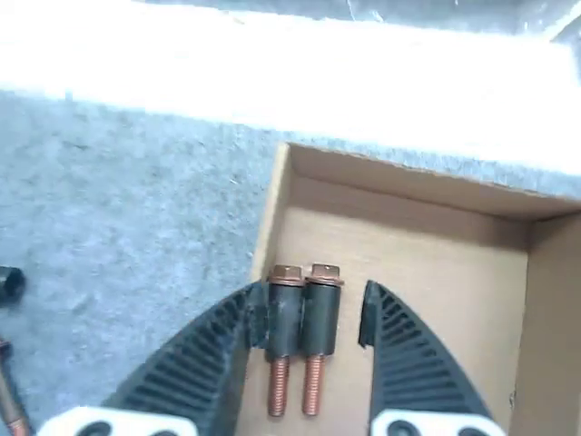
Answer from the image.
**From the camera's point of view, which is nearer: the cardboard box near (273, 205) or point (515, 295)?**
cardboard box near (273, 205)

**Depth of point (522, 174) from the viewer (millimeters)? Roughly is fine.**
234

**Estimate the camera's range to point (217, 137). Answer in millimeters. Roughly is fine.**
231

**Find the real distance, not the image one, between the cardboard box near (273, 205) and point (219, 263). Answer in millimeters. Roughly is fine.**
65

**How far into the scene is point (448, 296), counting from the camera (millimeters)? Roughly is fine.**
224

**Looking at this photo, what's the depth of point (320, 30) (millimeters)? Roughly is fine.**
241

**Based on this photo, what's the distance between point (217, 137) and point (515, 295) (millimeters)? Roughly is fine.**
187

